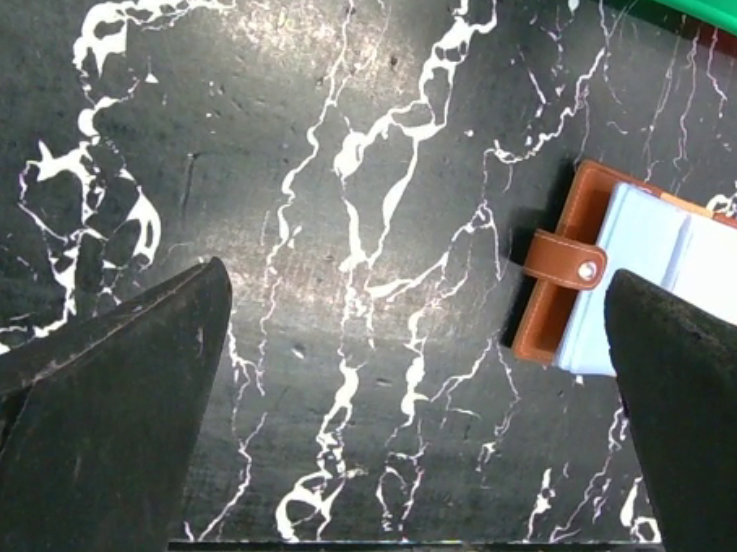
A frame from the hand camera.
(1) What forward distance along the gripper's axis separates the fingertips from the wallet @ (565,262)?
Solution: 3 inches
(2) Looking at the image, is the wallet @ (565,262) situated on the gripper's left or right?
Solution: right
